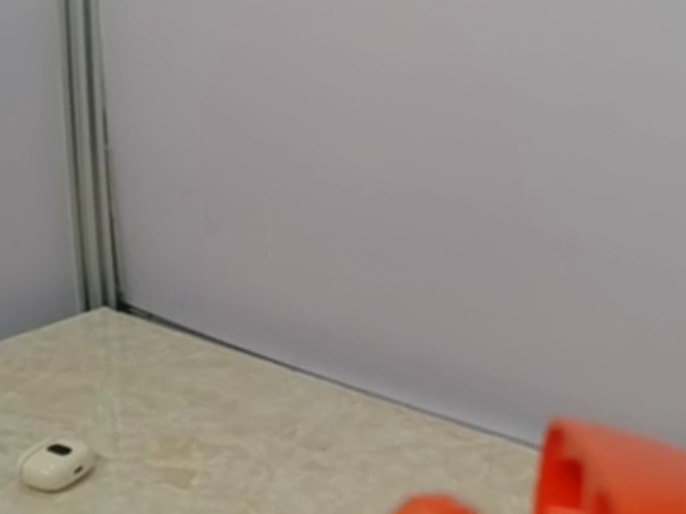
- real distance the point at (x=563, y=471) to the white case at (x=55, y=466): 60.6 centimeters.
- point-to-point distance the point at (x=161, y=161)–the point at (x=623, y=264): 49.3 centimeters.
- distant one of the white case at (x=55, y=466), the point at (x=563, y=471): The white case at (x=55, y=466).
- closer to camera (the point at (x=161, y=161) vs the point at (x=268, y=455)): The point at (x=268, y=455).
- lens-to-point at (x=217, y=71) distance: 87.4 centimeters.
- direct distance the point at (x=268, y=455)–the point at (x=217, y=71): 36.9 centimeters.
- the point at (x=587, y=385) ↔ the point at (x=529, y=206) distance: 14.2 centimeters.
